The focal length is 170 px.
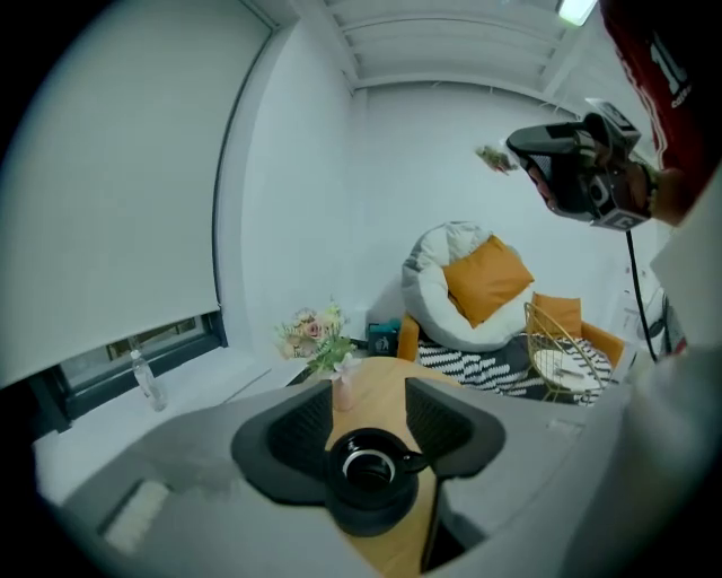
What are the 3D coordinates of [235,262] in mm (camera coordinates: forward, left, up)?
(612, 544, 123)

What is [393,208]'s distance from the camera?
1.361 m

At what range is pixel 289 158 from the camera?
721 mm

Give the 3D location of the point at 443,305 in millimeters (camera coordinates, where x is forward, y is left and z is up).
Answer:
(844, -417, -73)

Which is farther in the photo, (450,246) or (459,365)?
(450,246)

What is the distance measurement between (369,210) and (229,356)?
1462 millimetres

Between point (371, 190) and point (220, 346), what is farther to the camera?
point (371, 190)

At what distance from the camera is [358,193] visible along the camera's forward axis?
4.639ft

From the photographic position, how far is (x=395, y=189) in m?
1.324

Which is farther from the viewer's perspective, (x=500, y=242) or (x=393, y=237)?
(x=393, y=237)

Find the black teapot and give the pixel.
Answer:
(367, 482)

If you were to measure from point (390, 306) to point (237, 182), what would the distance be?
53.89 inches

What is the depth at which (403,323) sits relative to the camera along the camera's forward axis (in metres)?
0.915

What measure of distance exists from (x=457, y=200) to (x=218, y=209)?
1.610 meters

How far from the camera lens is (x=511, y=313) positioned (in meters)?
0.766

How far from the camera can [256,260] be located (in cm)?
66.2

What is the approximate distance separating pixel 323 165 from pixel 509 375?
1707 millimetres

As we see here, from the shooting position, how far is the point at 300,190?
2.802ft
